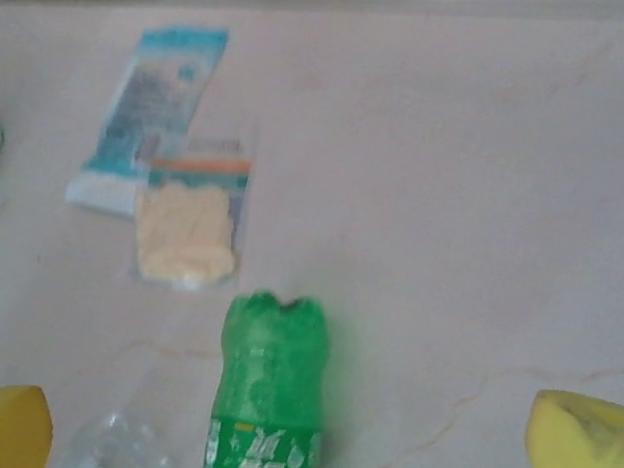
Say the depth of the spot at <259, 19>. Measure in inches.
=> roughly 17.0 in
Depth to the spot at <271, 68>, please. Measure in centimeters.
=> roughly 40.8 cm
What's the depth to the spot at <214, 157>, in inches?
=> roughly 15.4 in
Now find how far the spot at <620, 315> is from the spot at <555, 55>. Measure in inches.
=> roughly 6.5 in
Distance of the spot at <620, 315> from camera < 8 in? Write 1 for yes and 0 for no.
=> 0
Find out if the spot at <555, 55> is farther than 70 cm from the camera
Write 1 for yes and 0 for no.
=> 0
